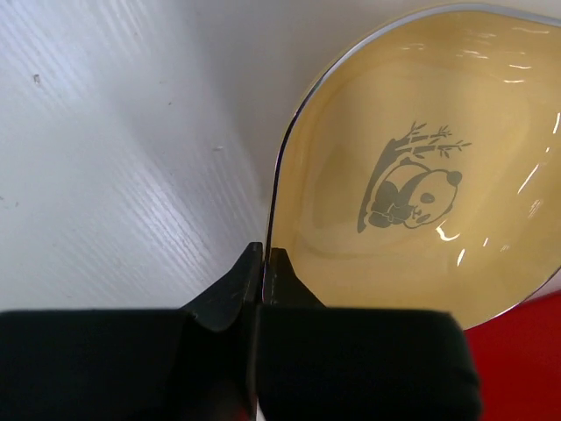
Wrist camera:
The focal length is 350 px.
The z-distance from the camera to point [267, 150] is 142 mm.
The estimated distance from point [60, 68] to point [296, 292] is 108 mm.
Out of point [60, 68] and point [529, 337], closest to the camera is point [60, 68].
